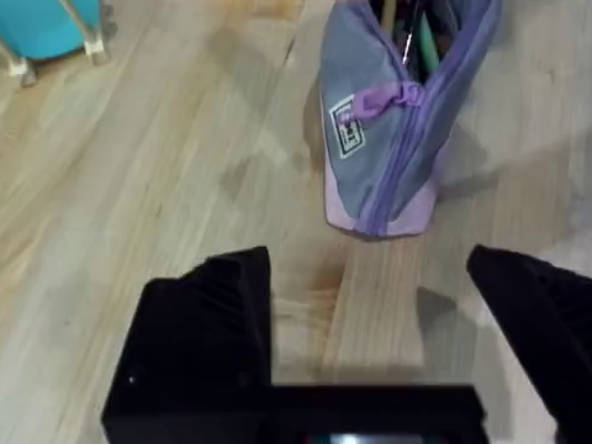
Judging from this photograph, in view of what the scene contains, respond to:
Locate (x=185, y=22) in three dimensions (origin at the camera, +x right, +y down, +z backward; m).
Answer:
(-0.100, -0.181, -0.404)

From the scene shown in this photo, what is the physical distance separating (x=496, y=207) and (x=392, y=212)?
0.092m

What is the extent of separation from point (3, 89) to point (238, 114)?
0.712 feet

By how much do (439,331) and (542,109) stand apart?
0.193 metres

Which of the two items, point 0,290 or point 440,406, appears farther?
point 0,290

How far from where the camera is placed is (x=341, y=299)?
1.005 ft

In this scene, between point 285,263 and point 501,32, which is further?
point 501,32

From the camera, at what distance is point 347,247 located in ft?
1.050

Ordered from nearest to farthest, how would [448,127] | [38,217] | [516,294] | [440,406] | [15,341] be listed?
[440,406] < [516,294] < [448,127] < [15,341] < [38,217]

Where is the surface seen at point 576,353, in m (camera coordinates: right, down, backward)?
(0.088, 0.041, -0.147)

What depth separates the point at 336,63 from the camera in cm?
30.8

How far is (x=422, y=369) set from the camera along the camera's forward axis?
28.9cm

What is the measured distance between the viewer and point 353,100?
282 mm

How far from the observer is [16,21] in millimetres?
354

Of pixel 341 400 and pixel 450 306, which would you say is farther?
pixel 450 306

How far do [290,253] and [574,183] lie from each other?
0.208 meters

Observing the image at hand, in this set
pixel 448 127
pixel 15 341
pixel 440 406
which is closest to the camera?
pixel 440 406

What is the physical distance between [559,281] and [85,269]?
0.292 meters

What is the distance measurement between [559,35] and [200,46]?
0.299m

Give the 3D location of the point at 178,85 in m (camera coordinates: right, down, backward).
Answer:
(-0.101, -0.116, -0.378)

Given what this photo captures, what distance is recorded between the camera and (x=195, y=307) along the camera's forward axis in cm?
14.3

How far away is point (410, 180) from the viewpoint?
0.268 metres

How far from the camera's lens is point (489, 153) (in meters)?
0.344
